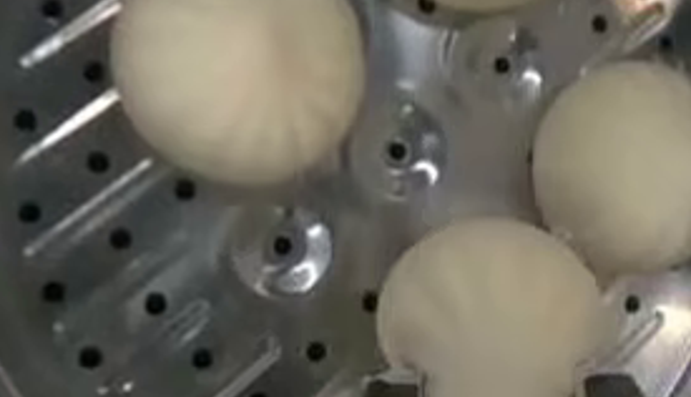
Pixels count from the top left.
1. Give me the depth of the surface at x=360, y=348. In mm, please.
280 mm
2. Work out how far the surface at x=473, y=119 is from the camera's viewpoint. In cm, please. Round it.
29 cm
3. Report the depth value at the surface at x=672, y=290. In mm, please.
282 mm
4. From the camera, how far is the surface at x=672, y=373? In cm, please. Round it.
28 cm
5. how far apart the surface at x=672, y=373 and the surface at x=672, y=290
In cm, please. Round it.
3 cm
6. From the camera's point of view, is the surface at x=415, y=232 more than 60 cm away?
no
